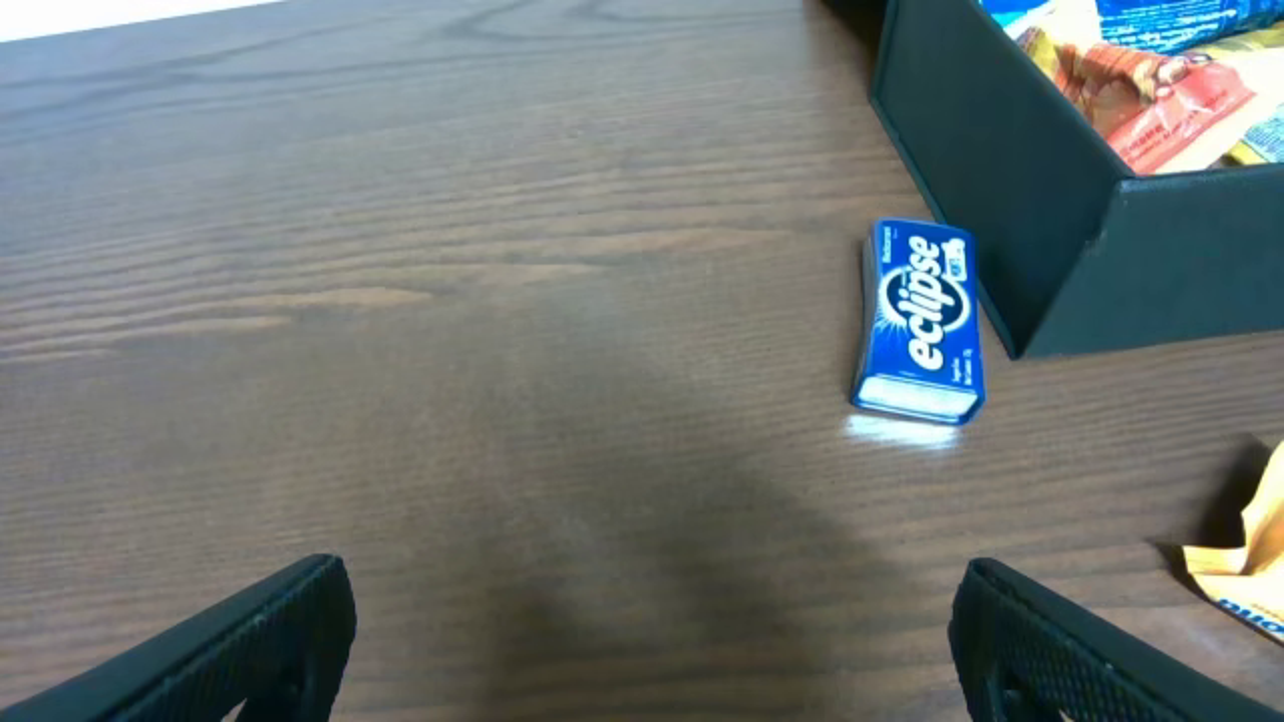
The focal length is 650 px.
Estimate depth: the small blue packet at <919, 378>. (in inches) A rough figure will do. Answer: Its depth is about 8 in.
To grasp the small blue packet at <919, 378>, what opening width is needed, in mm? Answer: I'd say 38 mm.
